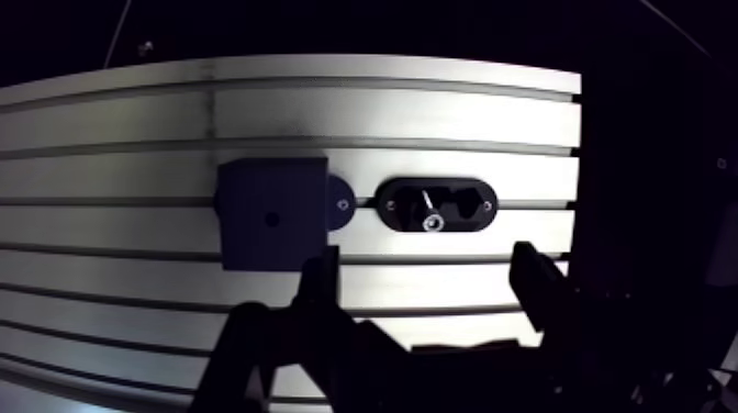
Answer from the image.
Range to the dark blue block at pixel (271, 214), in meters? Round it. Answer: 0.28 m.
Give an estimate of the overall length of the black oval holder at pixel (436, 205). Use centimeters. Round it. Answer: 11 cm.
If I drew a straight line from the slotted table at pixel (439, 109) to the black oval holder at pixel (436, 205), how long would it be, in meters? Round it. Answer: 0.08 m.
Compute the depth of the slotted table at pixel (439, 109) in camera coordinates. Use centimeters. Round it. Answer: 34 cm.
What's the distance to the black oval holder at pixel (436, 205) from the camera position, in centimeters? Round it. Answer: 32 cm.
